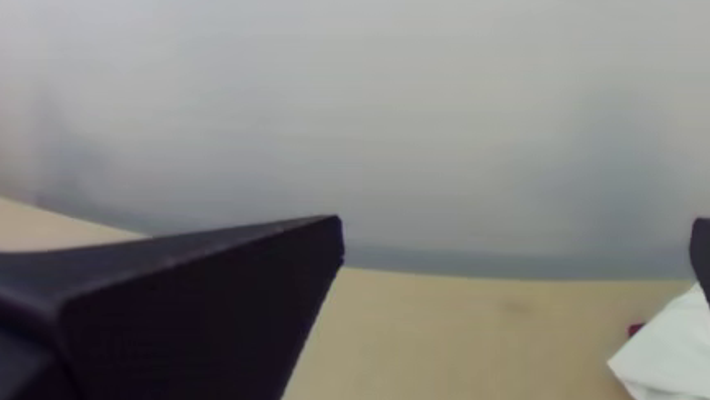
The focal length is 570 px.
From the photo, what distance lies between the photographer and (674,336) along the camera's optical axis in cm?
39.1

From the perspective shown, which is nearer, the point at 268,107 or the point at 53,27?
the point at 268,107

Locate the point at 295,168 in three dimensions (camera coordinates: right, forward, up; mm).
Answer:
(-78, 740, 40)

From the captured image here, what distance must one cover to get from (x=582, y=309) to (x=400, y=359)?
0.601 ft

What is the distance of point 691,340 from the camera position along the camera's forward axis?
0.379m

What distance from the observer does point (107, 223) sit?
0.972 metres

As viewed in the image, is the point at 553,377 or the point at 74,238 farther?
the point at 74,238

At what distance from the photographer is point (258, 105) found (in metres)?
0.703

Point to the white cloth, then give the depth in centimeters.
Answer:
(674, 359), 38.0 centimeters

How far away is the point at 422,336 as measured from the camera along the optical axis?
0.534 m

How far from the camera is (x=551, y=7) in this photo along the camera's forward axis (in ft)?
1.673

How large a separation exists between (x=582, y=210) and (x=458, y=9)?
0.286 meters

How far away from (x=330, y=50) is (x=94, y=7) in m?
0.375

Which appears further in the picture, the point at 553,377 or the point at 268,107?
the point at 268,107

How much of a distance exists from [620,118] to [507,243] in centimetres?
22.3

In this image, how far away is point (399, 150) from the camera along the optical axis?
66.9cm

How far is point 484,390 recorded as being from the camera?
0.470 meters

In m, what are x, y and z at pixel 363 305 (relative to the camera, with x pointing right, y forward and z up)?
(0.005, 0.582, -0.109)
